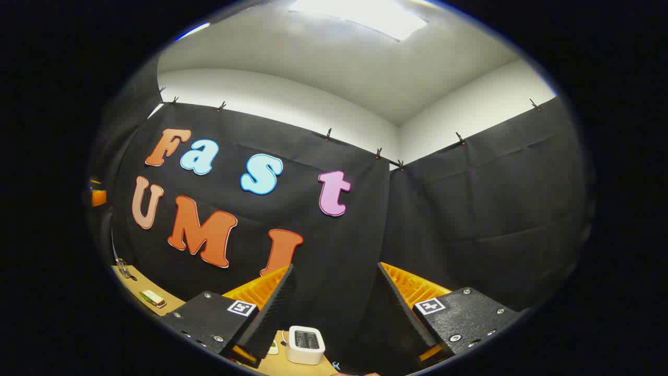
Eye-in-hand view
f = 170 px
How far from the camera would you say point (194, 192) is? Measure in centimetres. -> 61.6cm
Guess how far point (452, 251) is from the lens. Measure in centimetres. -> 56.9cm
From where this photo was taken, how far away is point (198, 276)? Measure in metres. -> 0.575m
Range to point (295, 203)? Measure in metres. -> 0.803m
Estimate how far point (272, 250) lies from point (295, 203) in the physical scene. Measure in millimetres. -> 276mm
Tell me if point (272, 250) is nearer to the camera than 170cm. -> yes
